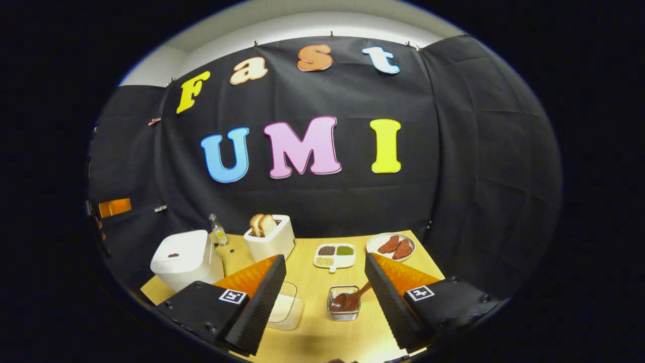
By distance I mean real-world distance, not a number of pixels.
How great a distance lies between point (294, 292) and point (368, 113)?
0.895 metres

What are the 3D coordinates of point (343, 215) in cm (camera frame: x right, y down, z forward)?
(10.6, 17.4, 81.5)

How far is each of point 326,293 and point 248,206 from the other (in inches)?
25.36

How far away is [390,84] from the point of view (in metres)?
0.644

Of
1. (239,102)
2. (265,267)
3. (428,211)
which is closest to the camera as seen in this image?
(265,267)

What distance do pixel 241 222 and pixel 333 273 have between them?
2.069ft

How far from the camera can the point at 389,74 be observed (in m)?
0.626

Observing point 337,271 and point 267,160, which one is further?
point 267,160

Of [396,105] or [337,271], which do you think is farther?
[396,105]

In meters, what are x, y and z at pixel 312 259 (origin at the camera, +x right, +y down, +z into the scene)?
(-0.044, 0.331, 0.572)

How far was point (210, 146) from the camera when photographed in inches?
27.79

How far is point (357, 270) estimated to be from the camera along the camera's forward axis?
48.2 cm

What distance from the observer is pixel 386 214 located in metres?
0.814

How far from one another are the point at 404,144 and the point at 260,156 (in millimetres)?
734

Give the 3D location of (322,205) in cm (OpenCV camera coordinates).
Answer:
(-0.3, 11.2, 80.3)

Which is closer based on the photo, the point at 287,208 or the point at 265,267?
the point at 265,267

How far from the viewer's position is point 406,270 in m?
0.094

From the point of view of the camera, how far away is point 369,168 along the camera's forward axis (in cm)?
75.7

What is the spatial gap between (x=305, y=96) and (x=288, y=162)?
38.5 cm

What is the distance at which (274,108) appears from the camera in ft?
2.236

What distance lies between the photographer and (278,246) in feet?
1.774

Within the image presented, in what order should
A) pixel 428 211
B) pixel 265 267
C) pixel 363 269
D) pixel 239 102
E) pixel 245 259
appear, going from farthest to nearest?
pixel 428 211 > pixel 239 102 > pixel 245 259 > pixel 363 269 > pixel 265 267

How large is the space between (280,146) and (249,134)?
0.184 m
